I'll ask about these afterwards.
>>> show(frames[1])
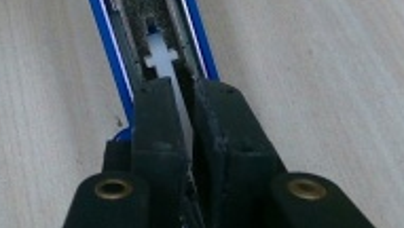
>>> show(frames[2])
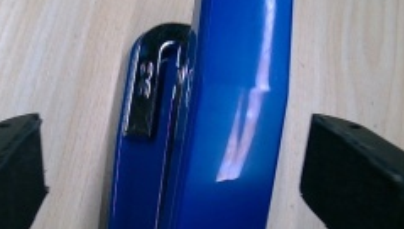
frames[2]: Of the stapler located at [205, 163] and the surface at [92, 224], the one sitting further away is the surface at [92, 224].
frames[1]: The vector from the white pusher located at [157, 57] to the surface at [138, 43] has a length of 0.5 centimetres.
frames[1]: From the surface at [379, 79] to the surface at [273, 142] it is 4.2 centimetres.
